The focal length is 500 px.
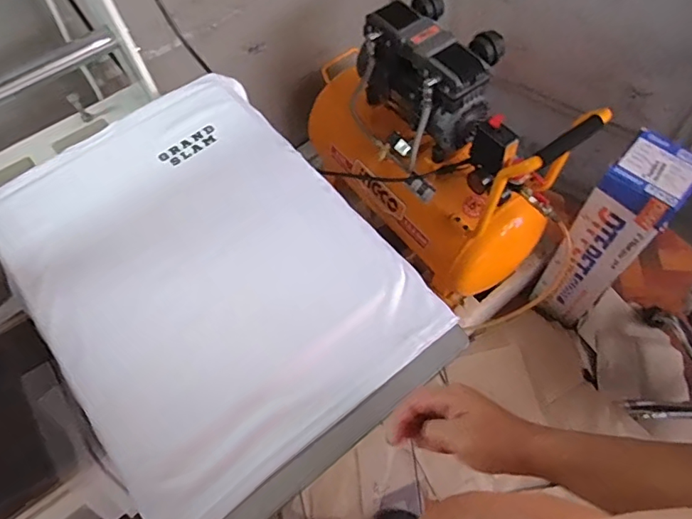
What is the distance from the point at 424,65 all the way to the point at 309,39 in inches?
18.99

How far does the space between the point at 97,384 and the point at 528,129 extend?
1.49 meters

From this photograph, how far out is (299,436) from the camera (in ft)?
1.91

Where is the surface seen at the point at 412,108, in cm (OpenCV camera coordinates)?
(14.5, -32.4, 106.8)

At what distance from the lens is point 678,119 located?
1.25 metres

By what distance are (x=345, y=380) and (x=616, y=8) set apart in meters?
1.11

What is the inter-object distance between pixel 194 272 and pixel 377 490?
931mm

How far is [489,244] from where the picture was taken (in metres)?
1.20

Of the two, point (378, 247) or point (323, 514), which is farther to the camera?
point (323, 514)

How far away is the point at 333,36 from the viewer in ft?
4.44

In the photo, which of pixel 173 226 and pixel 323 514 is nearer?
pixel 173 226

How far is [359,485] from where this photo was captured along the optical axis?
4.415 ft

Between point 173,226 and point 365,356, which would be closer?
point 365,356

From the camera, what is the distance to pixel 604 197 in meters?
1.05

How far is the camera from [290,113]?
4.485ft

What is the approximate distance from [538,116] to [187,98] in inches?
45.69

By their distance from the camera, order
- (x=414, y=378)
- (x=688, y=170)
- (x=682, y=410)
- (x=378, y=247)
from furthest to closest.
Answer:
(x=682, y=410)
(x=688, y=170)
(x=378, y=247)
(x=414, y=378)

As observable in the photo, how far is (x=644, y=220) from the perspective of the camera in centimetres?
102.4

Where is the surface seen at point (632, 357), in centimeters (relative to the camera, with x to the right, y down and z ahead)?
(90.2, 30.8, 151.4)

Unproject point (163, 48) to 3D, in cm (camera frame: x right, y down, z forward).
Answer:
(-39.0, -45.4, 110.5)

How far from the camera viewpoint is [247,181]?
2.405ft

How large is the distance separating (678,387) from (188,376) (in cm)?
147.7

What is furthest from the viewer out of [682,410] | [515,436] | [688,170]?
[682,410]
